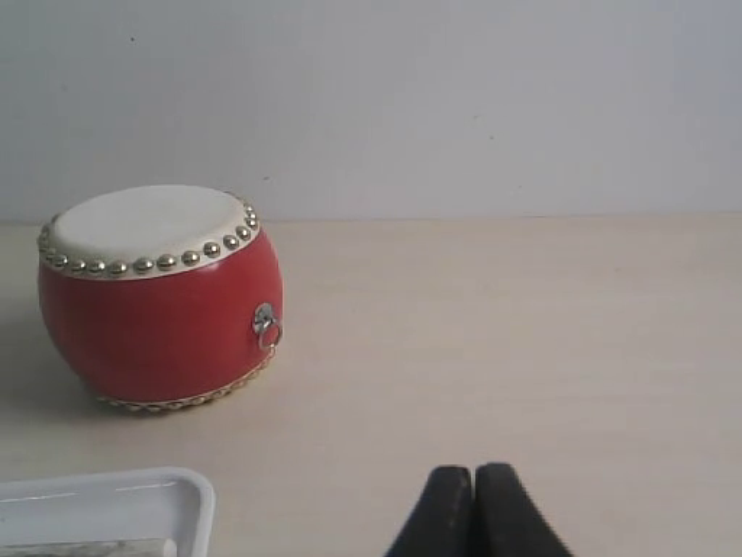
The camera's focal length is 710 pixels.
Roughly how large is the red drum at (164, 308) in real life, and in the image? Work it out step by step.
Physical size ≈ 14.2 cm
Edges: (136, 188), (187, 404)
Size in the image = sqrt((187 - 136)^2 + (404 - 188)^2) = 222 px
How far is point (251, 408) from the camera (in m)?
0.441
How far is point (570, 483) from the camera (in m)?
0.390
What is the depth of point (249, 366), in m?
0.446
